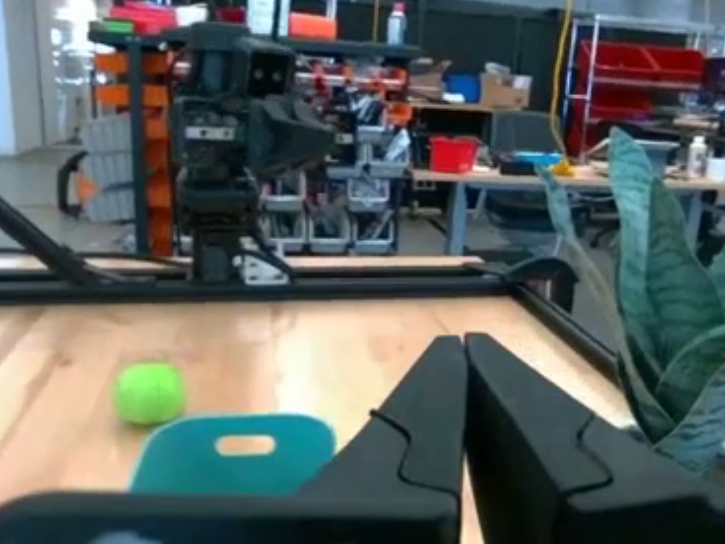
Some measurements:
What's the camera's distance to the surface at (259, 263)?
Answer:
approx. 79.6 centimeters
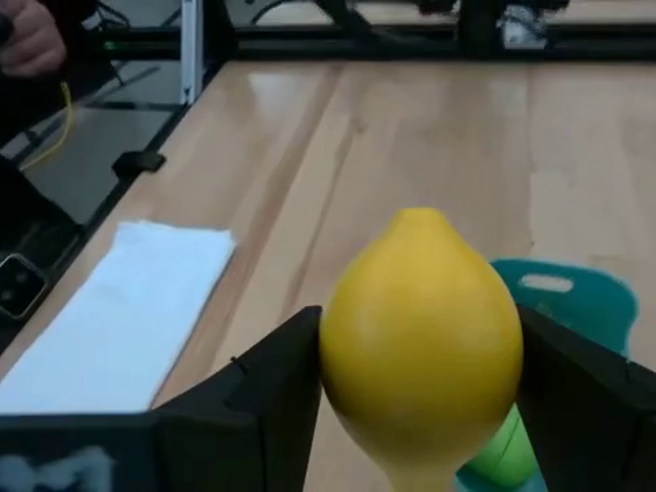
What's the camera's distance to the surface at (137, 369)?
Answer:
approx. 35.2 centimeters
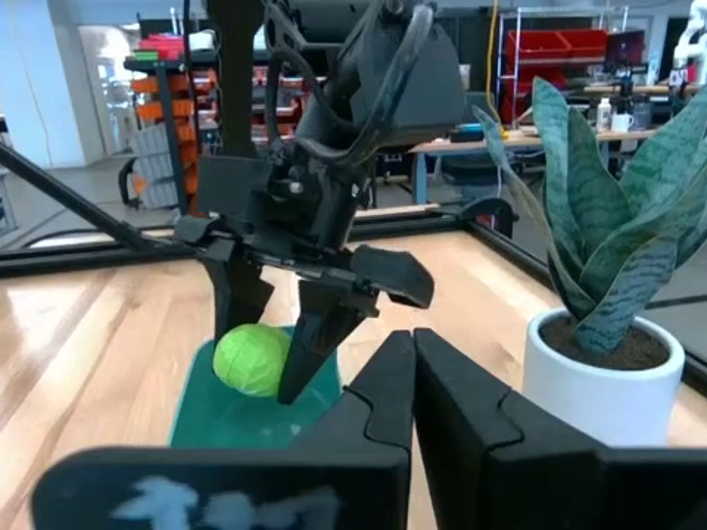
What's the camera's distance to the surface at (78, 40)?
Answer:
approx. 479.0 centimeters
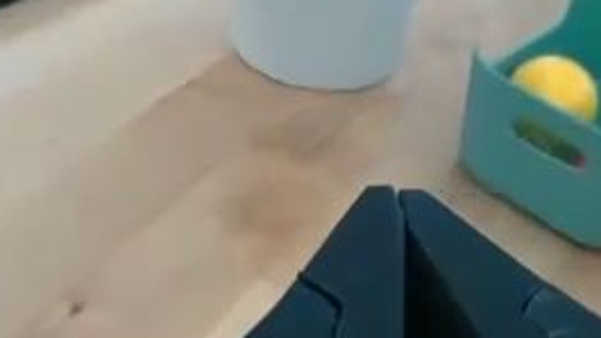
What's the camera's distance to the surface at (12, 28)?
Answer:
approx. 37.2 centimeters
